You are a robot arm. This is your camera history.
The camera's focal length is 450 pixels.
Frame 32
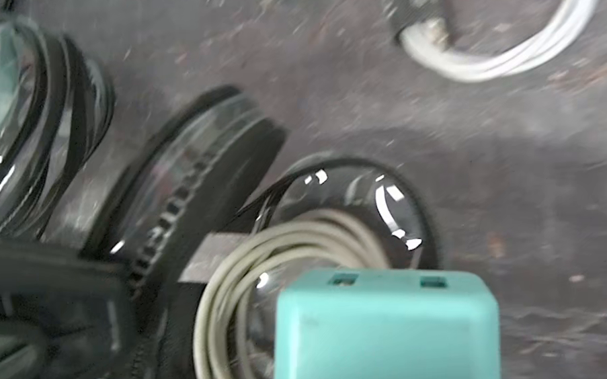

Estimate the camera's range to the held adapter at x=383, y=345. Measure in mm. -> 79 millimeters.
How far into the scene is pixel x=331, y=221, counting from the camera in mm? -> 155 millimeters.
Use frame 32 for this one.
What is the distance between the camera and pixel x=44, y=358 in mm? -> 83 millimeters.
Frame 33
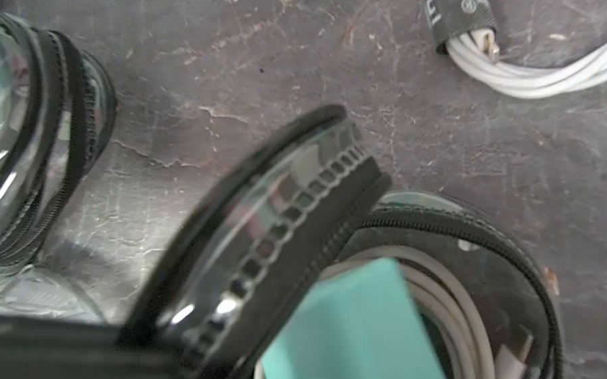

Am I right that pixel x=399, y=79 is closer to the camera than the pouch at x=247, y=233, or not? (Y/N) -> N.
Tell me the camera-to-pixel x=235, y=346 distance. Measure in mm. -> 68 millimeters.
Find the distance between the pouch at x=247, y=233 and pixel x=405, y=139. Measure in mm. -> 92 millimeters.
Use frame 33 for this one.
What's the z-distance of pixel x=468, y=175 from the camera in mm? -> 135 millimeters.
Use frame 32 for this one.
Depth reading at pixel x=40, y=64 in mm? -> 198 millimeters.
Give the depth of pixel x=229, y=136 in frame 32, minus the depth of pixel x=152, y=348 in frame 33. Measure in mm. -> 30 millimeters.
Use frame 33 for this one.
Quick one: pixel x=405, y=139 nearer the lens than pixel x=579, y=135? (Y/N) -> N.
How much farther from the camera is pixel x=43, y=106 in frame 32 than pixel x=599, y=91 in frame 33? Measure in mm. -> 80 millimeters.
